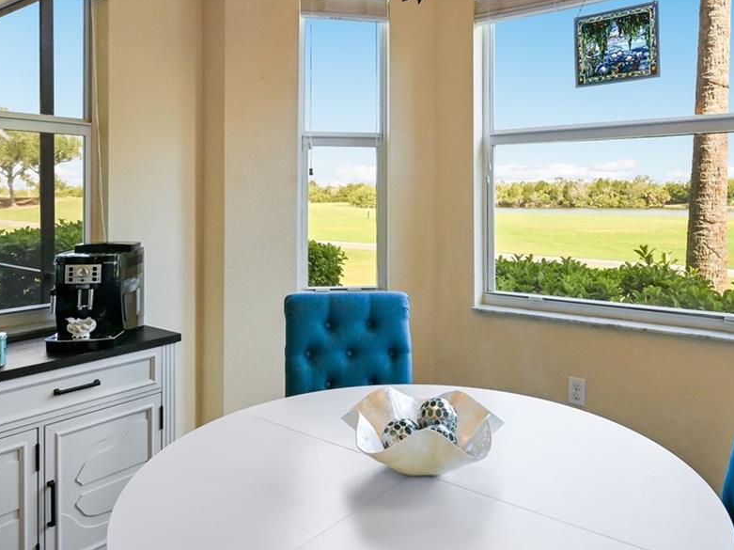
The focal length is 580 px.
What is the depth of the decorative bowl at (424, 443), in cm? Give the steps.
Endpoints: (343, 419), (501, 426)
Real span ≈ 34.3 cm
Span in the image = √((501 − 343)² + (426 − 419)²) = 158 px
Depth = focal length × real span / span in the image = 580 × 34.3 / 158 = 125.9 cm
